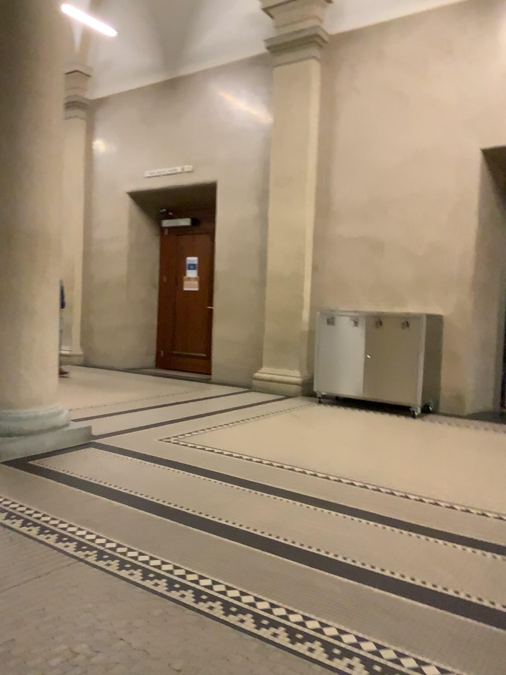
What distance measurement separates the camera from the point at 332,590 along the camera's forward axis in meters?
2.00

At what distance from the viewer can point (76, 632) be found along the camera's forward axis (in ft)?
5.42

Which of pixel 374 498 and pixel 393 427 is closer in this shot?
pixel 374 498

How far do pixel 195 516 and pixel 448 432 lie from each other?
2.83 metres

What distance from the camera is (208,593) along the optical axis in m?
1.92

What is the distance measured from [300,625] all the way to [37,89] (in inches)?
135

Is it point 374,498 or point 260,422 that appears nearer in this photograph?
point 374,498

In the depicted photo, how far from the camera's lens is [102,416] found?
4.62m

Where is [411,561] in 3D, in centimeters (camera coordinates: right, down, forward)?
(64, 93, 225)

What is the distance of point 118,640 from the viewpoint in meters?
1.63

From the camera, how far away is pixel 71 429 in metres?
3.91

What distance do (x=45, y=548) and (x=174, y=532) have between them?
0.52 m

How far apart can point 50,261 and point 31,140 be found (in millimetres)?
776

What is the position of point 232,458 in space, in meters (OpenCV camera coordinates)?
(-0.13, 0.83, 3.64)

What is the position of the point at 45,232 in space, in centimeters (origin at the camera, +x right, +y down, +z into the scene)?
(-136, -65, 370)

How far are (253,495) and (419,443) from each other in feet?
6.15

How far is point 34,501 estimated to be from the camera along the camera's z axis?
2.72 metres

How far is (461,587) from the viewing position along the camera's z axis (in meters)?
2.04

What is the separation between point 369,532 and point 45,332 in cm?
245

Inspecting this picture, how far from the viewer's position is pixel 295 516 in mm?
2686
